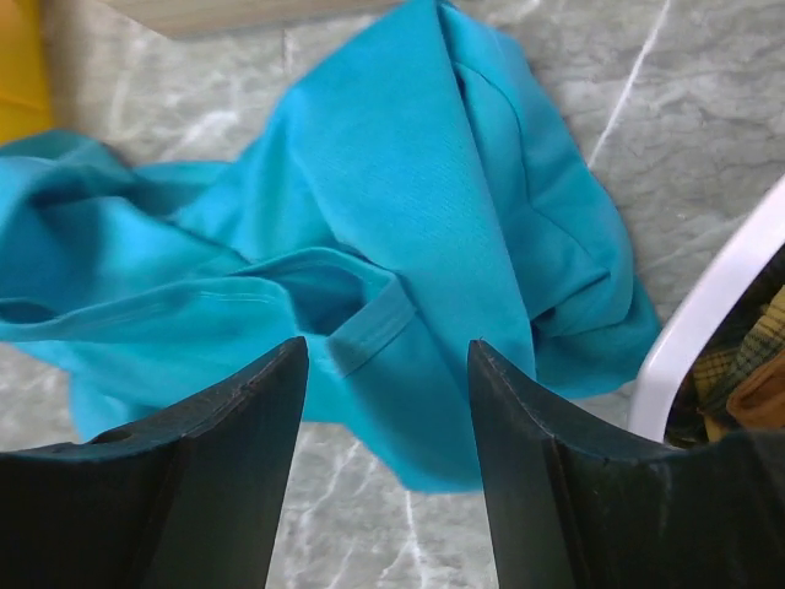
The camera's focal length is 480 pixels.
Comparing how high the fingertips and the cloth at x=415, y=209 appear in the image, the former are lower.
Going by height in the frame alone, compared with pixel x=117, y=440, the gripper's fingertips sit higher.
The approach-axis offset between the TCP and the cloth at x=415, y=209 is 6.3 cm.
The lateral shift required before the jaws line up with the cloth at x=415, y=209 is 1.0 cm right.
